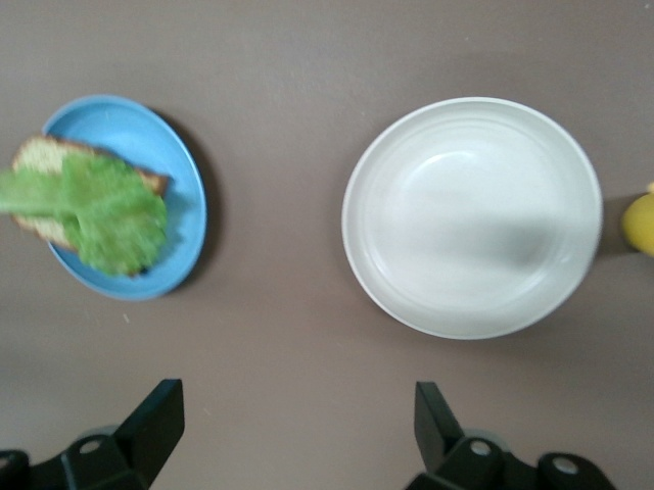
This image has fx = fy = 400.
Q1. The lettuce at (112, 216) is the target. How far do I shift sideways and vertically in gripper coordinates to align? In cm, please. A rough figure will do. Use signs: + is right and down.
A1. (-19, -6)

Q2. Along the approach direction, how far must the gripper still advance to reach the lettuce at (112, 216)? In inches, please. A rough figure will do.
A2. 8

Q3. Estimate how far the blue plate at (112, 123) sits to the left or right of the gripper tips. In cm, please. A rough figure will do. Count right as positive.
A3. -20

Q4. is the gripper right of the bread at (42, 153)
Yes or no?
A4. Yes.

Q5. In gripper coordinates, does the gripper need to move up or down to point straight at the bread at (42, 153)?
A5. up

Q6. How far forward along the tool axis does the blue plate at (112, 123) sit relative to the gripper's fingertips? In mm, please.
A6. 241

